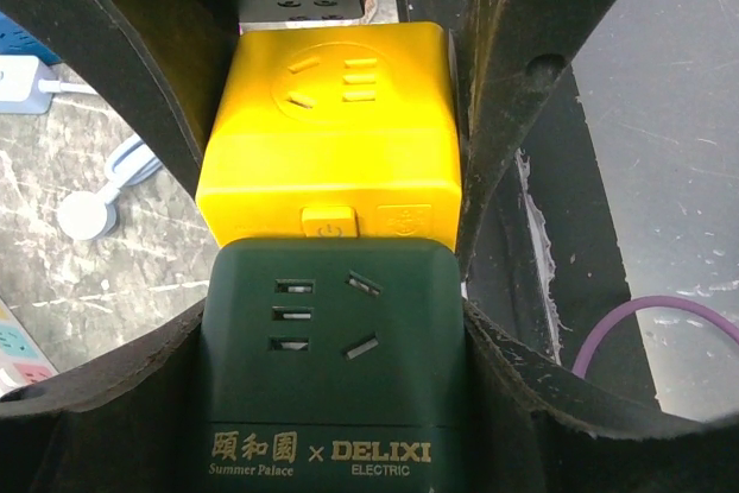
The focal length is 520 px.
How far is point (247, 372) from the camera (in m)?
0.099
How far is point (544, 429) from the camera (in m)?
0.070
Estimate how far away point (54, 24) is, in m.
0.089
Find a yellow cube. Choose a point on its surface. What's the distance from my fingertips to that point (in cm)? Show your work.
Where the fingertips would meet: at (342, 305), depth ≈ 14.9 cm
Yellow cube: at (332, 158), depth ≈ 11.1 cm
Ahead = object depth - fingertip depth = 11.1 - 14.9 = -3.8 cm
Right of the fingertips ≈ -0.1 cm
Down from the fingertips ≈ -3.6 cm
Distance = sqrt(ahead^2 + right^2 + down^2) = sqrt((-3.8)^2 + (-0.1)^2 + (-3.6)^2) = 5.2 cm
